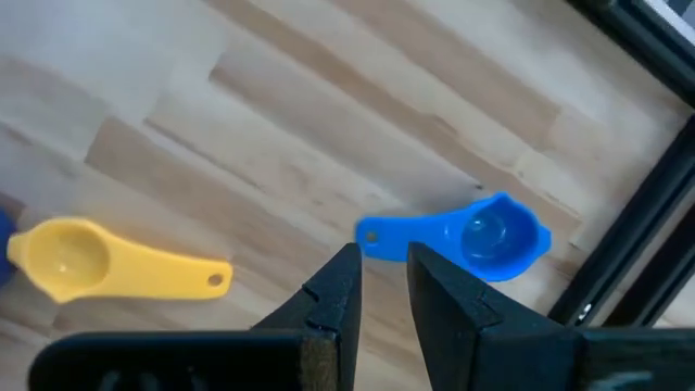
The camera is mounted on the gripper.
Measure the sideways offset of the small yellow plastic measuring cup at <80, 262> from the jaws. left 7.9 in
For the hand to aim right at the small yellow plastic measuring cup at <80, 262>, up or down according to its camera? down
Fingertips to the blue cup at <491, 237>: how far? 7.2 in
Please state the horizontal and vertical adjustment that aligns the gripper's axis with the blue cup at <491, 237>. right 3.7 in; down 2.6 in
